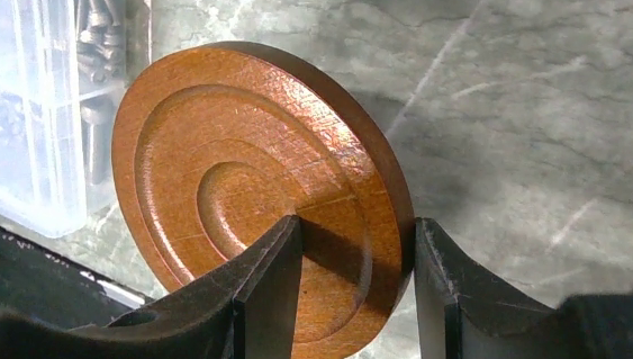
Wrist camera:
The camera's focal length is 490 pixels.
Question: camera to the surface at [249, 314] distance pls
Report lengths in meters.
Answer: 0.085 meters

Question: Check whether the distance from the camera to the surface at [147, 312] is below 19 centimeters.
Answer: yep

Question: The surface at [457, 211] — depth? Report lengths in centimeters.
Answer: 19.2 centimeters

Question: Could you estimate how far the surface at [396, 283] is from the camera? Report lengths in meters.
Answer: 0.138 meters

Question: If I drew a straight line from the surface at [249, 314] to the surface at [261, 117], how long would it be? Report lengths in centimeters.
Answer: 6.6 centimeters

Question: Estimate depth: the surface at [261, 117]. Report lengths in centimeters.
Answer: 13.8 centimeters

